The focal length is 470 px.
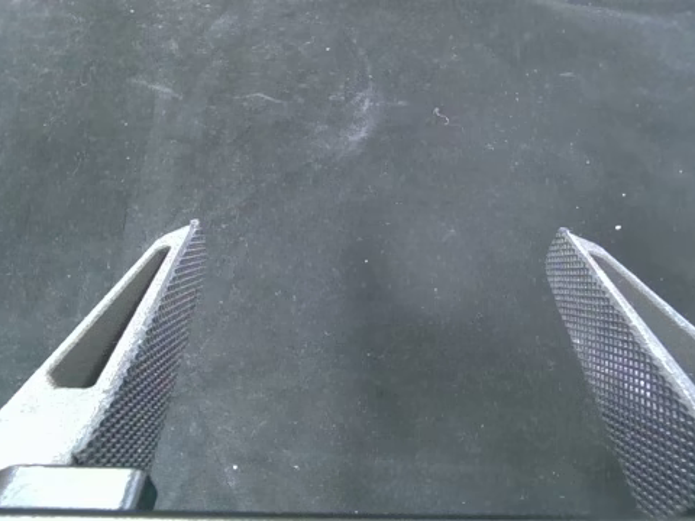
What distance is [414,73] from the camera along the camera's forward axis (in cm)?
26.0

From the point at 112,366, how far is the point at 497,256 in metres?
0.176

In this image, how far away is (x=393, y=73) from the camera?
259 mm

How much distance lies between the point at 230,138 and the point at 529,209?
0.498 ft

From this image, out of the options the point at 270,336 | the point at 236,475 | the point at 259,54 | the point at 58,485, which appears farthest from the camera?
the point at 259,54

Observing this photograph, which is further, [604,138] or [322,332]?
[604,138]

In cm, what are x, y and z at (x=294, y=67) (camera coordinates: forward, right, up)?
(25.9, -2.9, 10.6)

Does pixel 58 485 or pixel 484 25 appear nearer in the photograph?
pixel 58 485

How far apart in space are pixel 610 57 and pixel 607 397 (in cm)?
24.3

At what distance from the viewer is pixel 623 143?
9.67 inches

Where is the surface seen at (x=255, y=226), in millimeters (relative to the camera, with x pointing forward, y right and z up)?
(219, -43, 16)

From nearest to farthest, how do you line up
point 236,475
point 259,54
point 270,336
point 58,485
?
point 58,485
point 236,475
point 270,336
point 259,54

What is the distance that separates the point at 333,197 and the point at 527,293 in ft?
0.326

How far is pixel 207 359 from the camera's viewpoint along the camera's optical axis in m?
0.195

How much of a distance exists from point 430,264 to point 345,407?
0.074 meters

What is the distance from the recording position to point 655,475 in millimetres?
86

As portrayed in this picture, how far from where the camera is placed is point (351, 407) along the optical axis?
19.0cm

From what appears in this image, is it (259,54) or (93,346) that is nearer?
(93,346)

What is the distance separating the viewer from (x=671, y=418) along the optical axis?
8.2cm

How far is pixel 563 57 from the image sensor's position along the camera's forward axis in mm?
269

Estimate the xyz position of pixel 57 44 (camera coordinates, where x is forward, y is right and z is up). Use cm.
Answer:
(26.0, -16.2, 12.1)

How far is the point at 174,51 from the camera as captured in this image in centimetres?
26.0

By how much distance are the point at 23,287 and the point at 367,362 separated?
0.154m
